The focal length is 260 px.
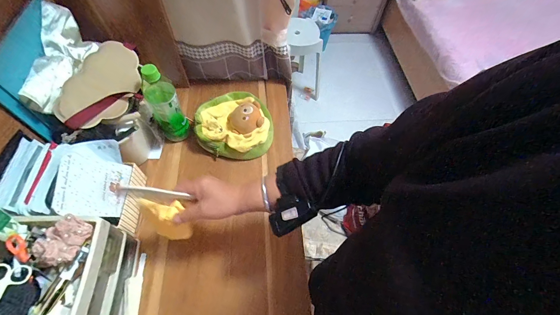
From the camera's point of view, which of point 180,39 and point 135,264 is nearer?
point 135,264

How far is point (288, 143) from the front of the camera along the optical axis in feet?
2.225

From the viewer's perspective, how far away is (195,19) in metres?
0.601

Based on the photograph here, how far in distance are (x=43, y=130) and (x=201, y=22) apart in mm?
385

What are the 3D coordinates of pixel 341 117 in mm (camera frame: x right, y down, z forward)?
(395, -256, 1690)

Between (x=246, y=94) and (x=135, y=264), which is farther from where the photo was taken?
(x=246, y=94)

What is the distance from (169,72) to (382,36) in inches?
58.73

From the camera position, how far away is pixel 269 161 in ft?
2.120

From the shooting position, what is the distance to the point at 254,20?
0.615 metres

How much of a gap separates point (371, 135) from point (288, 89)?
497 millimetres

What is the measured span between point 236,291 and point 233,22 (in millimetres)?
582

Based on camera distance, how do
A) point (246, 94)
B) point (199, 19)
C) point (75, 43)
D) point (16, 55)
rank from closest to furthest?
1. point (16, 55)
2. point (75, 43)
3. point (199, 19)
4. point (246, 94)

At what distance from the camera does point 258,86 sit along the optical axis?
0.799 metres

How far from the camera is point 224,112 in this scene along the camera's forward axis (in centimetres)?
67.7

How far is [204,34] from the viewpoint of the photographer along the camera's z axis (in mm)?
634

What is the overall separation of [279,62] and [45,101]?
52.1 cm

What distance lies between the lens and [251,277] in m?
0.513

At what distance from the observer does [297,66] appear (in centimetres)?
177.7

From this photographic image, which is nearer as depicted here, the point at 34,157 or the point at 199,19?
the point at 34,157

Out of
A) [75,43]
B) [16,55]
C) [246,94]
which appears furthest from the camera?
[246,94]

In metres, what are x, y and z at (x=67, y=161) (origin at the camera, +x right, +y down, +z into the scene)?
(-0.359, 0.006, 0.444)

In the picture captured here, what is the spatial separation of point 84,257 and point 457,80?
156.3cm

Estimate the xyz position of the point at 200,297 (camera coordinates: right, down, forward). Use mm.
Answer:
(-148, 260, 490)
